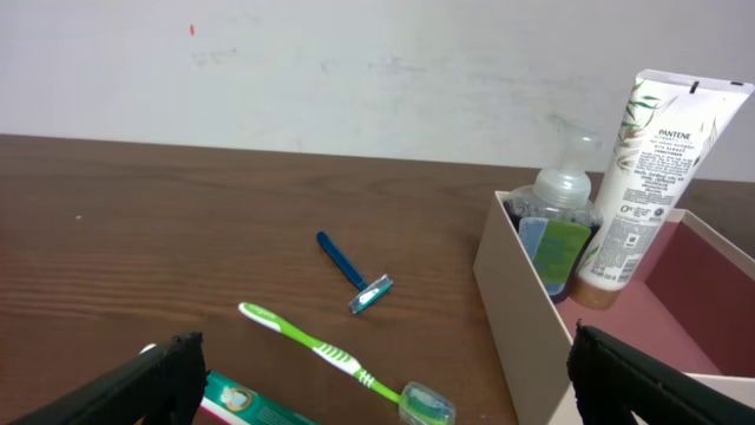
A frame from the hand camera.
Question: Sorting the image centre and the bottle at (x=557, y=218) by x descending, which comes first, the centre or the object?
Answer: the object

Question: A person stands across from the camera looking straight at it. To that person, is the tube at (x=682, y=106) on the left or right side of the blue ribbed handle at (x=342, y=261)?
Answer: left

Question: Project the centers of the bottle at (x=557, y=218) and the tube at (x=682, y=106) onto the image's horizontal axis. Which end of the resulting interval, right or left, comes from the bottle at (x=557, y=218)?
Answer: left

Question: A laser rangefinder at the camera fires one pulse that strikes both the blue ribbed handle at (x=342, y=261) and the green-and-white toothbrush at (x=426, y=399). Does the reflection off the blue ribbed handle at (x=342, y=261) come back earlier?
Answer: no

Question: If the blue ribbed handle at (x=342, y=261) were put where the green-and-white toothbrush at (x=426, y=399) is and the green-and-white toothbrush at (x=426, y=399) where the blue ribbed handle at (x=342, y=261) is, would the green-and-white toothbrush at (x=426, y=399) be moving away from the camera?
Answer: yes

